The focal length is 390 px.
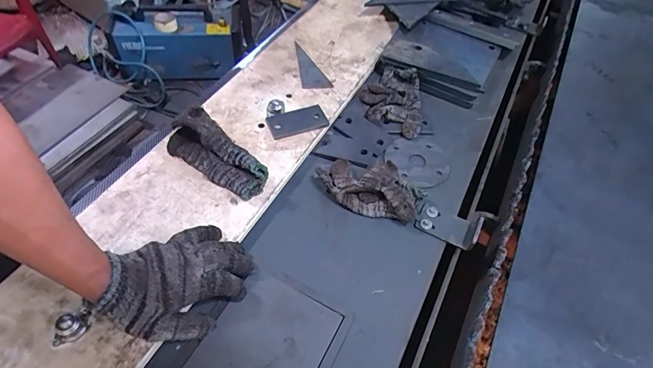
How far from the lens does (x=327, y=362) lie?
46.4 cm

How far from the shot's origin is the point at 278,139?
650 millimetres

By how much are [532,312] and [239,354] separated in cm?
36.3

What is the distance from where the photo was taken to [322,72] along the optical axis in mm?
761

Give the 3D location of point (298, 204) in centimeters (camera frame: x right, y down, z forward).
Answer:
(-4.2, 3.2, 59.3)

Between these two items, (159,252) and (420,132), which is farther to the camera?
(420,132)

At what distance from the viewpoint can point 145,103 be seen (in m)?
1.917

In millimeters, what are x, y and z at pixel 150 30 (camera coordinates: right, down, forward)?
(-844, -734, 1876)

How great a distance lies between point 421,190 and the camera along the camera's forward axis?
604 mm

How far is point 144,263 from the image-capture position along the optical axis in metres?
0.457

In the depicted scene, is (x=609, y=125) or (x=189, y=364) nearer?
(x=189, y=364)

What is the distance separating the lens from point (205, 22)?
6.453ft

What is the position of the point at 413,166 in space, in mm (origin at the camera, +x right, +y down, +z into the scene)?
(146, -28, 658)

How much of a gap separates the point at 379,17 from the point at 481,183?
0.474 m

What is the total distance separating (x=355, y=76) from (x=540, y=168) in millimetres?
373

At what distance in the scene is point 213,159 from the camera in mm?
584

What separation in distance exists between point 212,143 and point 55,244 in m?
0.266

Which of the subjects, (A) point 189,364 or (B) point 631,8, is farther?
(B) point 631,8

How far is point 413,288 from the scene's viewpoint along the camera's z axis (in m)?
0.528

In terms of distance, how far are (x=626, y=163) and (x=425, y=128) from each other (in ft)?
1.087

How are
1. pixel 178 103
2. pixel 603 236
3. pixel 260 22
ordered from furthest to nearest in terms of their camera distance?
pixel 260 22
pixel 178 103
pixel 603 236

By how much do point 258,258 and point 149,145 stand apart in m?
1.500

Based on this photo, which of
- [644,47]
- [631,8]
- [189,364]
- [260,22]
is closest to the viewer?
[189,364]
